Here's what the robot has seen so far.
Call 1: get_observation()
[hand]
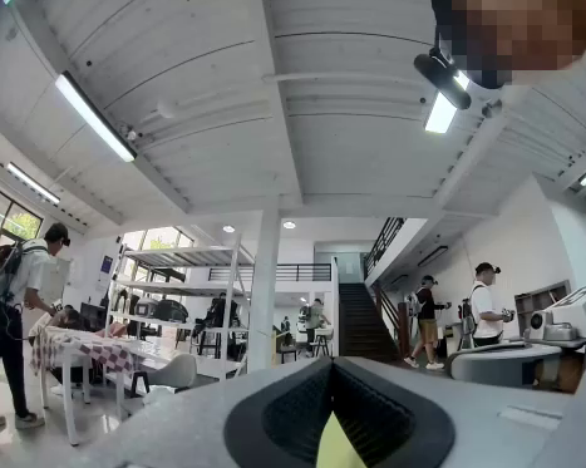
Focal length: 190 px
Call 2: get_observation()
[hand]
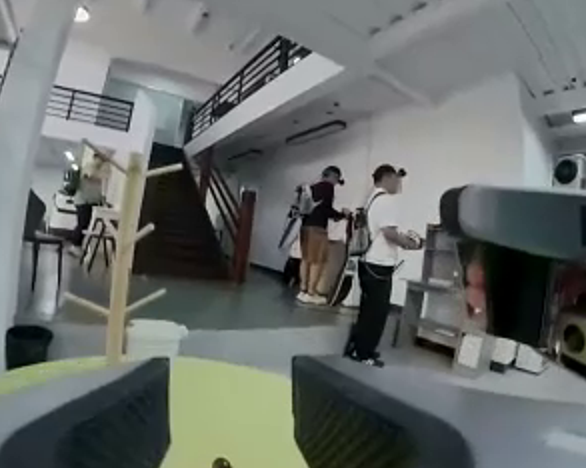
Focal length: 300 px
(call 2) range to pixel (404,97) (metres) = 3.9
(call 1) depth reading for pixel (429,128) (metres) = 1.3
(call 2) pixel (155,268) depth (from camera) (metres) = 3.8
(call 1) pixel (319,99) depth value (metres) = 1.7
